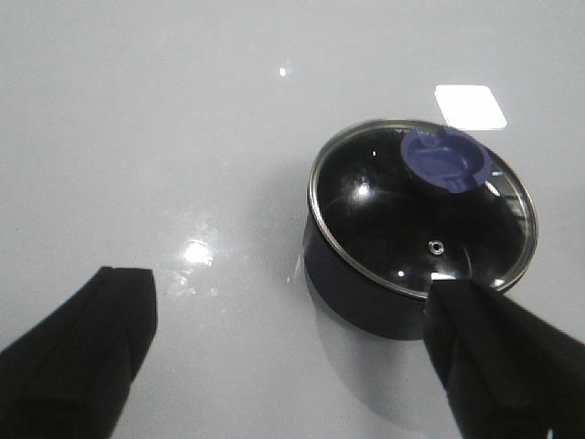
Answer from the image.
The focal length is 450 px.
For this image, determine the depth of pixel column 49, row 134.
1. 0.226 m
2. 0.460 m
2
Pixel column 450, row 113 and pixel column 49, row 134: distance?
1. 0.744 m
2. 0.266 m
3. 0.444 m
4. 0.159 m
3
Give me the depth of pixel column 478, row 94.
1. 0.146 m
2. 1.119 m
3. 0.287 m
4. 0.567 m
4
